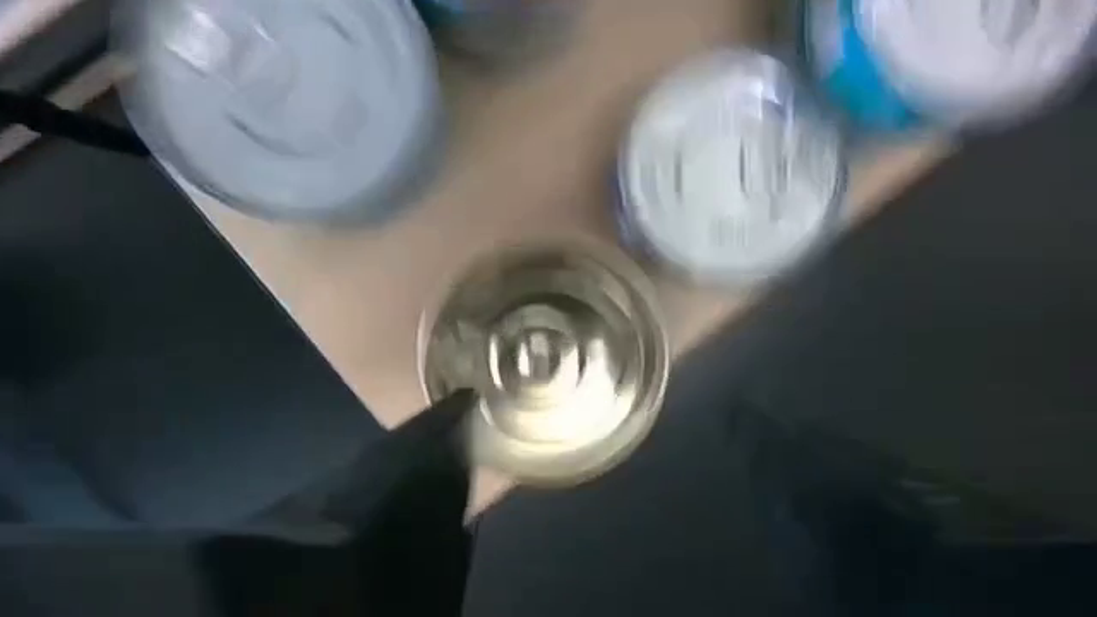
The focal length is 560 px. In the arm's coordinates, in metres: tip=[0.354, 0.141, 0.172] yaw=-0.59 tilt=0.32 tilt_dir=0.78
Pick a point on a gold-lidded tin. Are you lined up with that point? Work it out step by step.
Gold-lidded tin: at (547, 359)
Where the gripper would land: (568, 362)
Offset right in the image ≈ -0.007 m
Offset up in the image ≈ 0.001 m
Image right, in the arm's axes = (cos(yaw), sin(yaw)) = (cos(-0.59), sin(-0.59)) = (0.831, -0.556)
Image up, in the arm's axes = (-sin(yaw), cos(yaw)) = (0.556, 0.831)
Move = offset right × image right + offset up × image up = -0.007 × (0.831, -0.556) + 0.001 × (0.556, 0.831) = (-0.005, 0.005) m
Target = tip + move = (0.354, 0.141) + (-0.005, 0.005) = (0.349, 0.146) m
Distance to move = √((-0.005)² + 0.005²) = 0.007 m
Lined up (within 0.02 m)? 0.007 < 0.02, so yes
